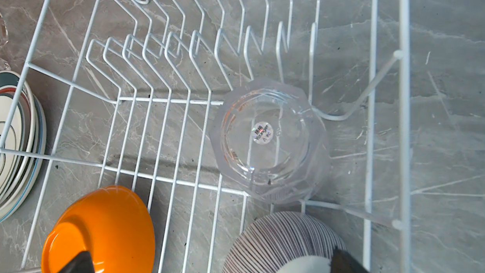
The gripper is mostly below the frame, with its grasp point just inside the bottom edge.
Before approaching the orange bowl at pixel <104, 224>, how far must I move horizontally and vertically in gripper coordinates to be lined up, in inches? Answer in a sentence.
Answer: In the end effector's frame, pointing the fingers straight at the orange bowl at pixel <104, 224> calls for a shift of 3.7 inches to the left and 4.1 inches down.
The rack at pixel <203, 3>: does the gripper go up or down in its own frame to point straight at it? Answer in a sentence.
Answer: For pointing at the rack at pixel <203, 3>, the required vertical shift in gripper coordinates is up.
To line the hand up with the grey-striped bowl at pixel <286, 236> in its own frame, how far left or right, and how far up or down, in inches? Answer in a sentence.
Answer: The sideways and vertical offset from the gripper's axis to the grey-striped bowl at pixel <286, 236> is 2.1 inches to the right and 2.6 inches down.
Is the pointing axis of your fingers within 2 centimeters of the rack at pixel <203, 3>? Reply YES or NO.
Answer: NO
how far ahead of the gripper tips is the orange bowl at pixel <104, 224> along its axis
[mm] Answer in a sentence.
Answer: The gripper's remaining advance to be level with the orange bowl at pixel <104, 224> is 110 millimeters.
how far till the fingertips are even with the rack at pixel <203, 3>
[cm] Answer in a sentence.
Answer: Measured along the approach axis, the fingertips are short of the rack at pixel <203, 3> by 31.3 centimeters.
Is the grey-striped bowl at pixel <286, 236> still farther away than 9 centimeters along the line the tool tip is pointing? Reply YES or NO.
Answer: NO
